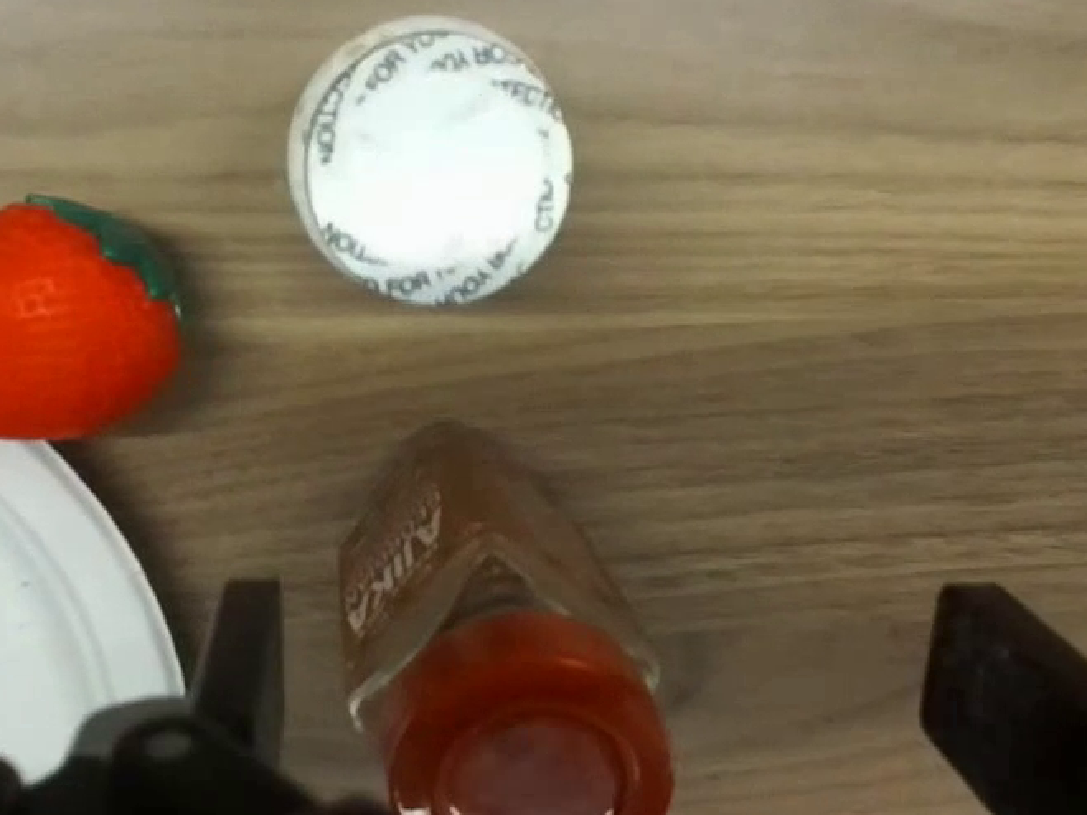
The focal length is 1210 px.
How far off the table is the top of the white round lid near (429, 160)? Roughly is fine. 8cm
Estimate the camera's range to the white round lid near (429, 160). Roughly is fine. 18cm
